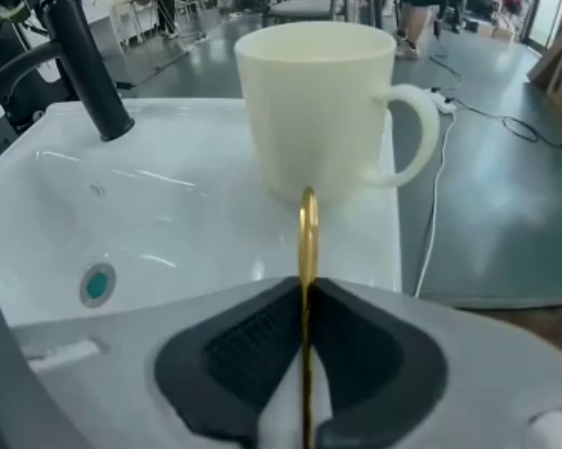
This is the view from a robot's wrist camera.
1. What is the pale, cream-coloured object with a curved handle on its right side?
It is a mug.
2. Please report the distance between the lens and the cream cup at x=316, y=106. I need it in cm. Use a full sentence.
Along the camera's viewing axis, the cream cup at x=316, y=106 is 9.3 centimetres out.
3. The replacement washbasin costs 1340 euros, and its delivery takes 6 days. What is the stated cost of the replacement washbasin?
1340 euros
4. Need depth of the spot at x=186, y=198 from the camera. I need it in cm. Use a full sentence.
In this image, the depth of the spot at x=186, y=198 is roughly 18.2 centimetres.
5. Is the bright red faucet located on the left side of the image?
The faucet is on the left side, but it is black rather than bright red.
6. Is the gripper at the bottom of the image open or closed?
The gripper is closed on a slender golden object.
